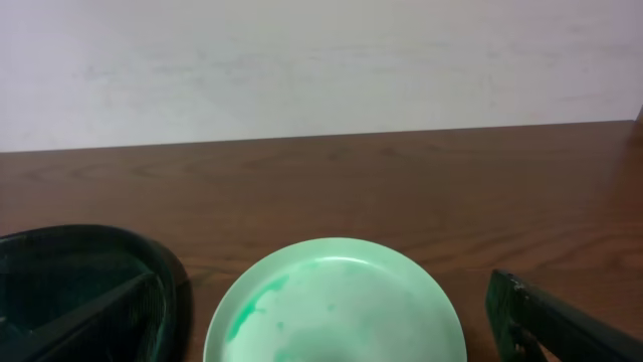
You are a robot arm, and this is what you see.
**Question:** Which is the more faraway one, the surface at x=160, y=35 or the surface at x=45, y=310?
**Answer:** Probably the surface at x=160, y=35.

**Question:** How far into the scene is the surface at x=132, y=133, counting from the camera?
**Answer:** About 0.624m.

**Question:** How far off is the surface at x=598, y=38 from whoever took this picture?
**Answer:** Maybe 0.527m.

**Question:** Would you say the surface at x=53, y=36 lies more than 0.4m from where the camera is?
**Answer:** yes

